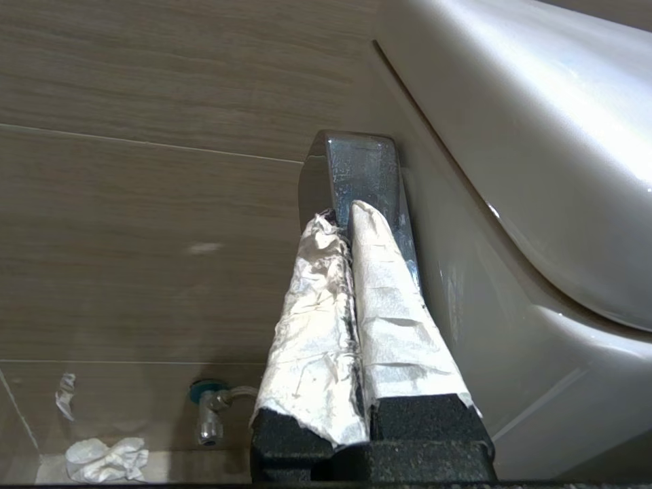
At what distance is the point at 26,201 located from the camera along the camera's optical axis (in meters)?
0.36

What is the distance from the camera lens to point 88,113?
31.1 cm

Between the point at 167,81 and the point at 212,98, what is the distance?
3.4cm

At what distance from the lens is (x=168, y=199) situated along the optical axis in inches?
15.32

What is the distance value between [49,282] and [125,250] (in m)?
0.09

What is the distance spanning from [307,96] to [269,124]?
0.122 feet

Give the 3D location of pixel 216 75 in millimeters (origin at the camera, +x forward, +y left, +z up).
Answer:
(310, 77, 120)

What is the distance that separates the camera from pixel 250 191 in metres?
0.40

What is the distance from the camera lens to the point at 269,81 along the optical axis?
321mm

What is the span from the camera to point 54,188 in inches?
13.99

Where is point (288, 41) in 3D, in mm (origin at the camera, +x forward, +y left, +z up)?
(302, 26, 138)

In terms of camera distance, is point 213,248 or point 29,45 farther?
point 213,248

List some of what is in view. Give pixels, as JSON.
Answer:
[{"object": "crumpled tissue", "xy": [107, 459]}, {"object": "water valve", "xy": [209, 408]}, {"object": "chrome flush lever", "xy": [357, 164]}]

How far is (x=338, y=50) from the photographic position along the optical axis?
0.31 metres

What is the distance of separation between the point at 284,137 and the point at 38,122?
0.18 m

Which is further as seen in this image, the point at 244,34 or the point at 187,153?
the point at 187,153

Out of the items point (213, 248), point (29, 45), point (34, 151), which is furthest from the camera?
point (213, 248)

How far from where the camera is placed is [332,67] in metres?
0.32
